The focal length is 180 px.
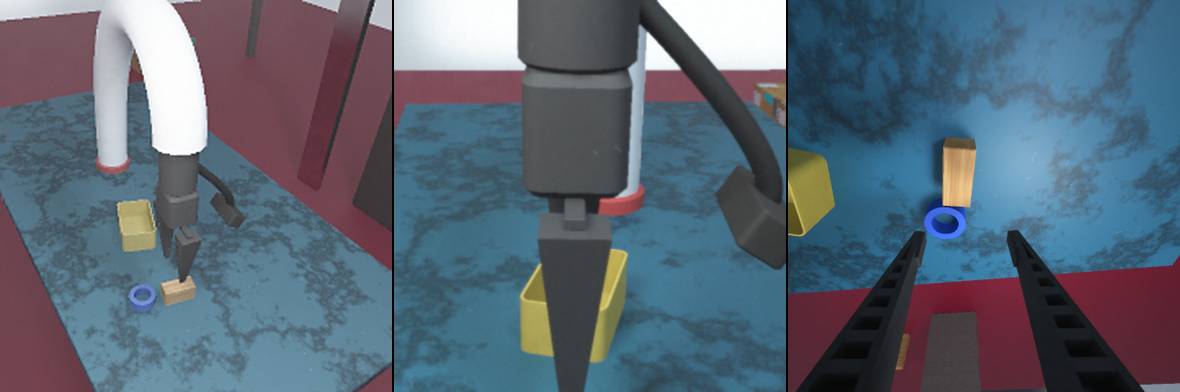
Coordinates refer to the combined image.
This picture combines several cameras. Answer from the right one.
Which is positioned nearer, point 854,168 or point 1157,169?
point 854,168

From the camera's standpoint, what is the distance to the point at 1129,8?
0.474ft

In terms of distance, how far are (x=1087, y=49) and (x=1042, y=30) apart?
0.039 meters

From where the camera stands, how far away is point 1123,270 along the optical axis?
1563mm

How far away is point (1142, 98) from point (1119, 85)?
0.085 feet

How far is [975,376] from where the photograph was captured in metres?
1.364

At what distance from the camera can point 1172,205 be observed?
25.2 cm

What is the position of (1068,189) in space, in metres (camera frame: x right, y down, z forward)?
(0.093, -0.008, 0.223)

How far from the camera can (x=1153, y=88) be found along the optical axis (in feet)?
0.577

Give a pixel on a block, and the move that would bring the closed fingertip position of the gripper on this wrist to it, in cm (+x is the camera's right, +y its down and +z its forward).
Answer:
[958,172], offset (-1.1, -4.9, 3.5)

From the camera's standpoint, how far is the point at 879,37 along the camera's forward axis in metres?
0.130

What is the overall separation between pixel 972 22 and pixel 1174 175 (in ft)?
0.849

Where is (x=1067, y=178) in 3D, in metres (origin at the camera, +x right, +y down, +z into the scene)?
(0.089, -0.020, 0.215)

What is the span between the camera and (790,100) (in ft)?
0.467

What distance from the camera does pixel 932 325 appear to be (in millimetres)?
1643

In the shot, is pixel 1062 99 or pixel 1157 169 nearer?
pixel 1062 99

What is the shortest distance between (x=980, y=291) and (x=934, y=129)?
1.667m

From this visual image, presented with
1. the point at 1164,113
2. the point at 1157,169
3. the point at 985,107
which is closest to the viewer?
the point at 985,107
